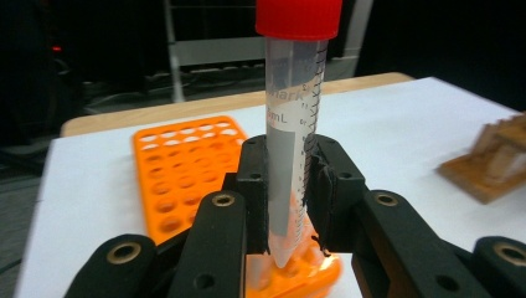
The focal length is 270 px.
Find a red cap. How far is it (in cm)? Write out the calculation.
Position in the image: (297, 20)
Edges: (257, 20), (339, 20)
Size in the image = 339 - 257 = 82 px
Actual size: about 1.8 cm
Depth = focal length * actual size / size in the image = 270 * 1.8 / 82 = 5.9 cm
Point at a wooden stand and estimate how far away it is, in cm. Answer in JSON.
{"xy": [486, 171], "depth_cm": 33.0}
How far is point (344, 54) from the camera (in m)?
2.738
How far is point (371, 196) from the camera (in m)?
0.072
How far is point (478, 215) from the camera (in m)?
0.308
